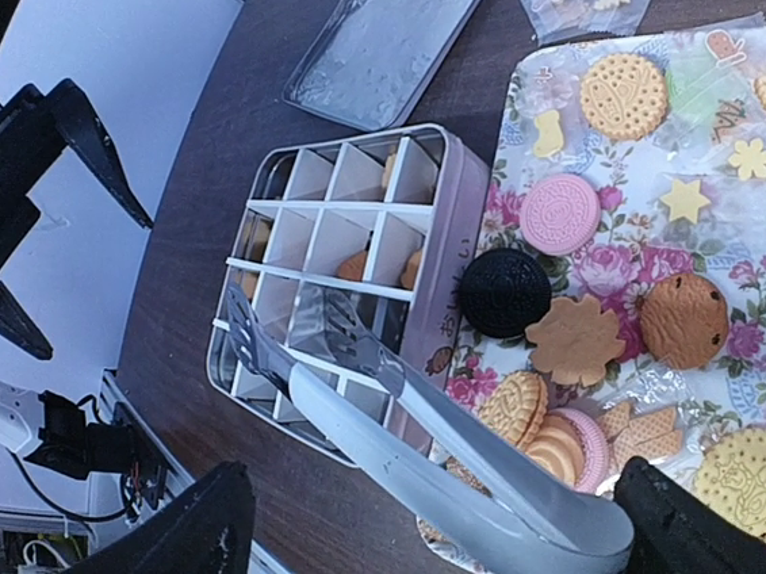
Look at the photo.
**From the camera, which is not to the left of the other, the dark cookie at [685, 324] or the golden swirl cookie at [514, 410]?**
the dark cookie

**If a vertical line is drawn on the image halfway between the dark cookie at [685, 324] and the golden swirl cookie at [514, 410], is the dark cookie at [685, 324] to its right or left?**
right

